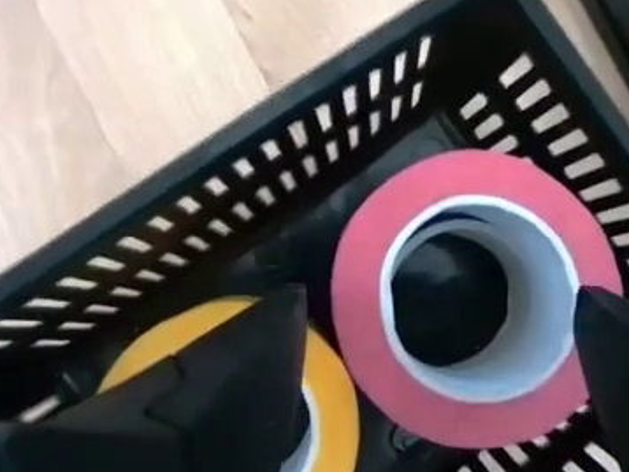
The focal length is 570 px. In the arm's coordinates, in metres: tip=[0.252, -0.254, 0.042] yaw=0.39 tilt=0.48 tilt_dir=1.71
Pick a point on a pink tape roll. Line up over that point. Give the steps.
Pink tape roll: at (359, 330)
Spot straight below the gripper: (407, 299)
Gap right in the picture ≈ -0.016 m
Gap up in the picture ≈ -0.004 m
Picture right, in the arm's axes = (cos(yaw), sin(yaw)) = (cos(0.39), sin(0.39)) = (0.925, 0.380)
Picture up, in the arm's axes = (-sin(yaw), cos(yaw)) = (-0.380, 0.925)
Move = gap right × picture right + gap up × picture up = -0.016 × (0.925, 0.380) + (-0.004) × (-0.380, 0.925) = (-0.013, -0.010) m
New position = tip + move = (0.252, -0.254) + (-0.013, -0.010) = (0.239, -0.264) m
Distance to move = √((-0.013)² + (-0.010)²) = 0.016 m
Lined up before the move (within 0.02 m)? 0.016 < 0.02, so yes
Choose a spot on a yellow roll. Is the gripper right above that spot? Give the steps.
Yellow roll: at (334, 409)
Spot straight below the gripper: (407, 299)
Gap right in the picture ≈ -0.020 m
Gap up in the picture ≈ -0.023 m
Picture right, in the arm's axes = (cos(yaw), sin(yaw)) = (cos(0.39), sin(0.39)) = (0.925, 0.380)
Picture up, in the arm's axes = (-sin(yaw), cos(yaw)) = (-0.380, 0.925)
Move = gap right × picture right + gap up × picture up = -0.020 × (0.925, 0.380) + (-0.023) × (-0.380, 0.925) = (-0.010, -0.029) m
New position = tip + move = (0.252, -0.254) + (-0.010, -0.029) = (0.242, -0.283) m
Distance to move = √((-0.010)² + (-0.029)²) = 0.031 m
Lined up (within 0.02 m)? 0.031 ≥ 0.02, so no
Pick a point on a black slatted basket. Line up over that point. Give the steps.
Black slatted basket: at (201, 279)
Spot straight below the gripper: (407, 299)
Gap right in the picture ≈ -0.055 m
Gap up in the picture ≈ 0.005 m
Picture right, in the arm's axes = (cos(yaw), sin(yaw)) = (cos(0.39), sin(0.39)) = (0.925, 0.380)
Picture up, in the arm's axes = (-sin(yaw), cos(yaw)) = (-0.380, 0.925)
Move = gap right × picture right + gap up × picture up = -0.055 × (0.925, 0.380) + 0.005 × (-0.380, 0.925) = (-0.053, -0.016) m
New position = tip + move = (0.252, -0.254) + (-0.053, -0.016) = (0.199, -0.270) m
Distance to move = √((-0.053)² + (-0.016)²) = 0.055 m
Lined up before the move (within 0.02 m)? 0.055 ≥ 0.02, so no
